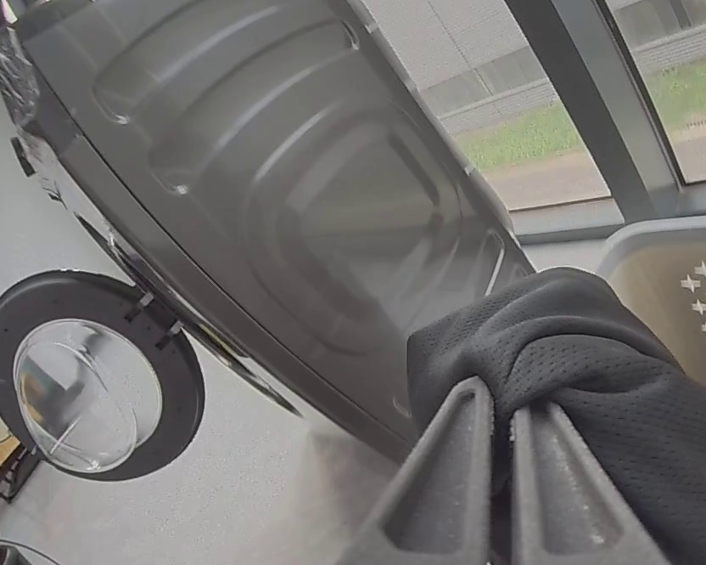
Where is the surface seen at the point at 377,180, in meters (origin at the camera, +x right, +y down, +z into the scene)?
(0.027, -0.124, 0.541)

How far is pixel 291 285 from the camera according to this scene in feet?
1.59

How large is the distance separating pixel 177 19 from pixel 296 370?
0.38 meters

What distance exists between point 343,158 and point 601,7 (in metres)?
0.48

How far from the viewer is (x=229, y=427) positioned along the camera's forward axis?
4.691 ft

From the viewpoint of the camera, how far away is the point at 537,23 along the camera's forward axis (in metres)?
0.49

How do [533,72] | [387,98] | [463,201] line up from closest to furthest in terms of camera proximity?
1. [387,98]
2. [463,201]
3. [533,72]

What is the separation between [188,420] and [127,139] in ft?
2.33

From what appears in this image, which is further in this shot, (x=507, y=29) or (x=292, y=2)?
(x=507, y=29)

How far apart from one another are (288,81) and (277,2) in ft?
0.32

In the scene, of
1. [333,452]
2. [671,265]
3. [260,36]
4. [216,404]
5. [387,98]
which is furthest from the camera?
[216,404]

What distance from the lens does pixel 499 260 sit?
0.67m

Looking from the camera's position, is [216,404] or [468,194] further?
[216,404]

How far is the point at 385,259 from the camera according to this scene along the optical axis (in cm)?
55.0

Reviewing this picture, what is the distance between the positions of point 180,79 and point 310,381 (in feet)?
1.10

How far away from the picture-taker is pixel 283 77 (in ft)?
1.54

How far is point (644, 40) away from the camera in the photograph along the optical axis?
519mm

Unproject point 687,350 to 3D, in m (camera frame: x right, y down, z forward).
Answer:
(0.373, 0.103, 0.425)

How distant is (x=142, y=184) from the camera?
0.40 meters

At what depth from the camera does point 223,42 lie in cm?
42.8

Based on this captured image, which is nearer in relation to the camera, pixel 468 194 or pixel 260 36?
pixel 260 36

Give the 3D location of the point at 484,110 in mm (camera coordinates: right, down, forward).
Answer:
(279, -369, 880)

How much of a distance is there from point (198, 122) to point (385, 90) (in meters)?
0.25
